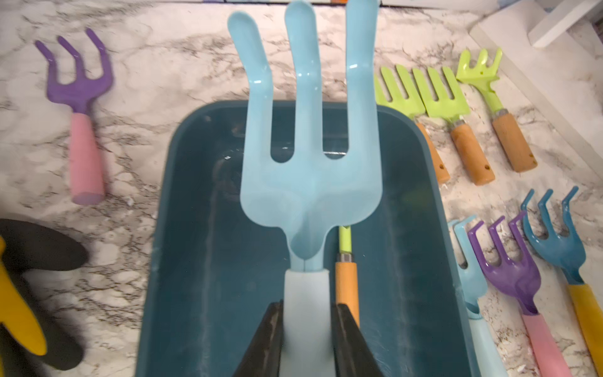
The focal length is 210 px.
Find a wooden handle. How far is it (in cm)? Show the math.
Location: (474, 159)
Edge pixels: (457, 126), (486, 183)
Size in the image = √((486 − 457)² + (183 − 126)²) = 64 px
True size ≈ 8.3 cm
Distance = focal length × true size / size in the image = 210 × 8.3 / 64 = 27.2 cm
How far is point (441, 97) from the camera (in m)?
0.320
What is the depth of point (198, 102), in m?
0.279
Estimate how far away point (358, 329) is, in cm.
7.0
